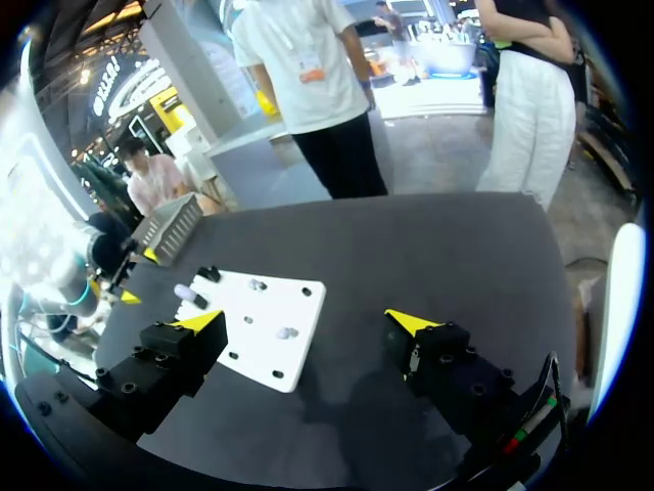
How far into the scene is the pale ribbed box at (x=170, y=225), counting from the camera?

0.501 m

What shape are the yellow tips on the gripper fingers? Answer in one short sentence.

The yellow tips are pointed and roughly triangular.

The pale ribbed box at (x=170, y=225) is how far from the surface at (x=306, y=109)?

0.617 m

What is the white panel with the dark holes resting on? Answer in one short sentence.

The white panel is resting on the dark grey table.

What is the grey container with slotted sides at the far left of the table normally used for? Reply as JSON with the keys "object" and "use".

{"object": "grey basket", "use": "holding or storing small items"}

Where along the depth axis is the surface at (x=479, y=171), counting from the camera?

1.226 m

